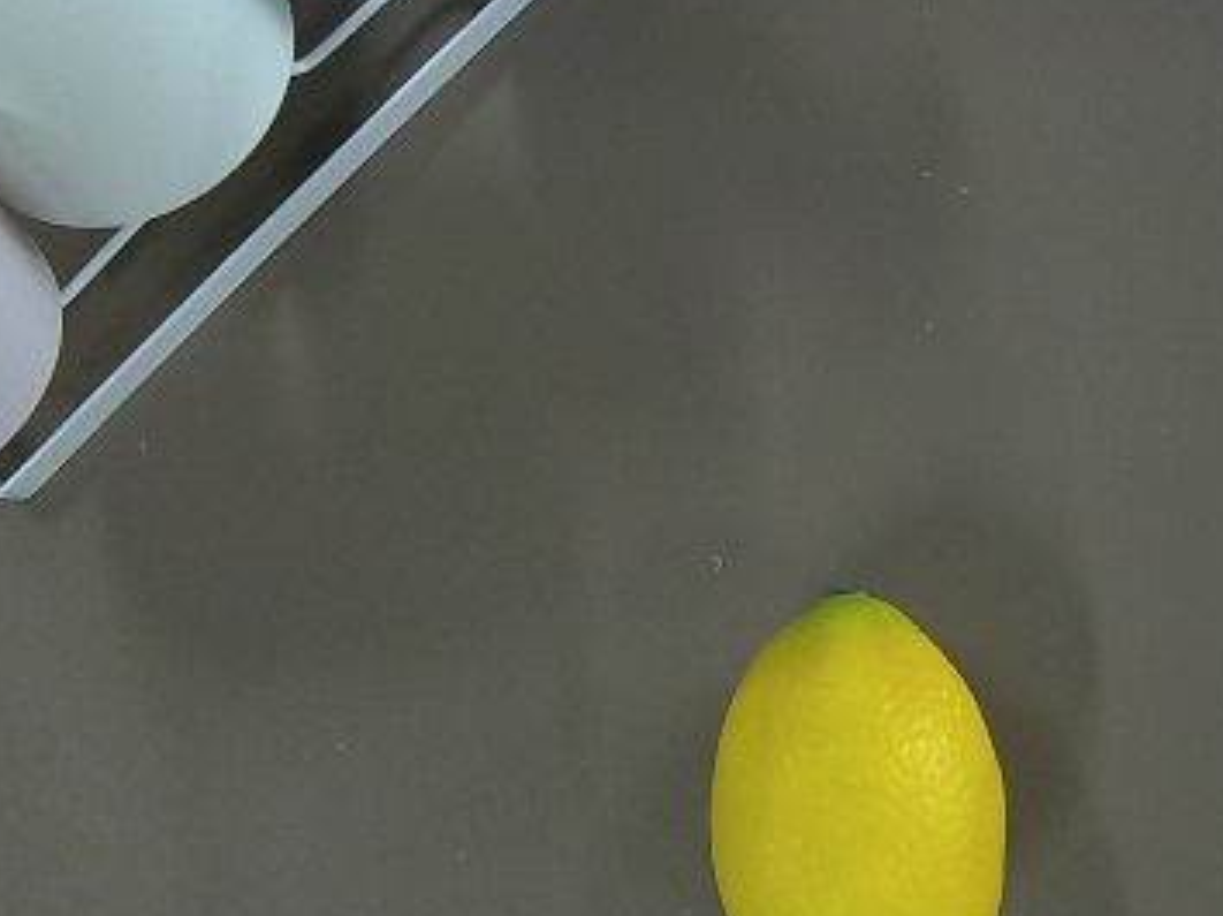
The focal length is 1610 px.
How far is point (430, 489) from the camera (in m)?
0.405
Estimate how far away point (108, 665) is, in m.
0.403
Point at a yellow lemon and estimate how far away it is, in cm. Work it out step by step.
Pixel: (861, 814)
Opposite edges: (709, 815), (1007, 815)
Apparent size = 1007 − 709 = 298 px
Actual size ≈ 6.4 cm
Distance from the camera = focal length × actual size / apparent size = 1610 × 6.4 / 298 = 34.6 cm
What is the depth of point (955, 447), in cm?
39.6
